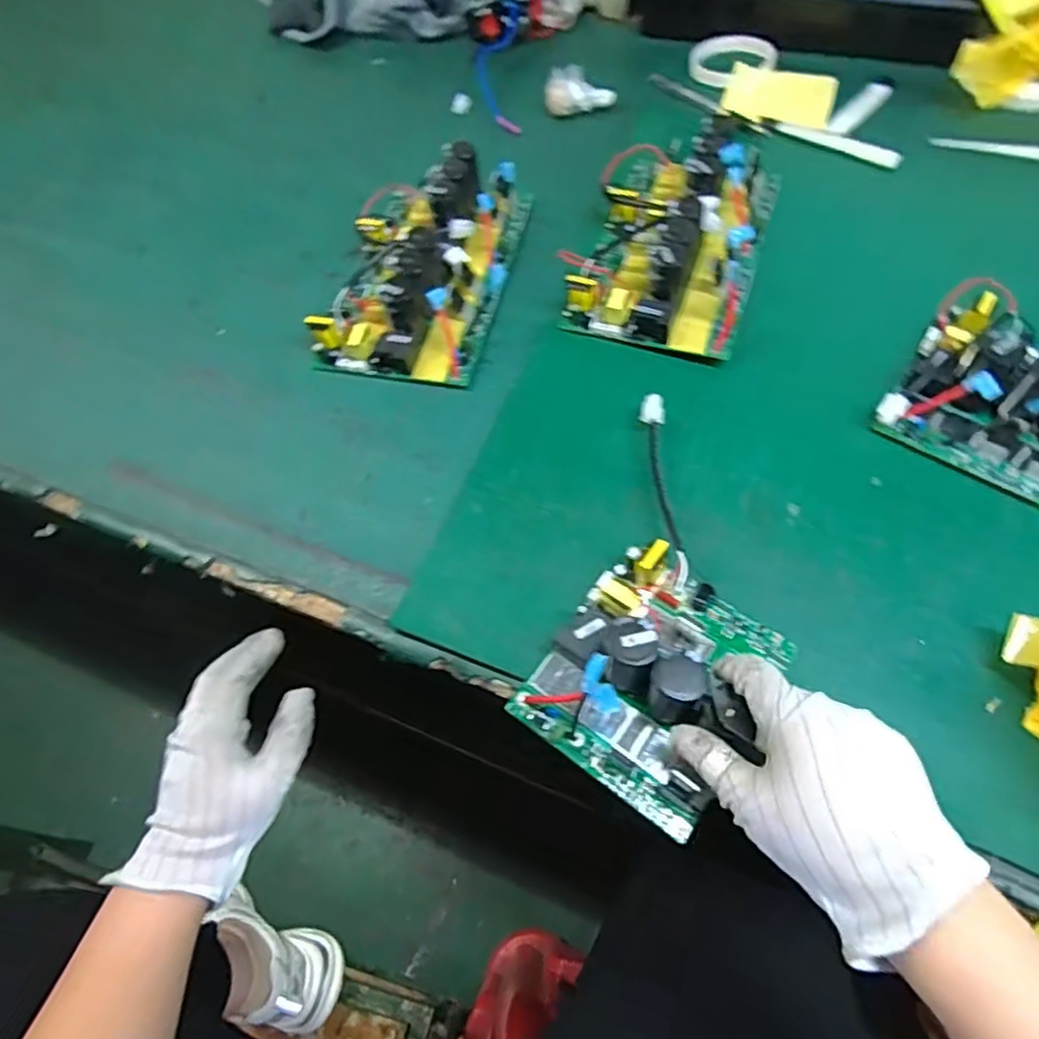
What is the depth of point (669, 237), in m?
0.54
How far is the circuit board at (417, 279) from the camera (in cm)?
57.1
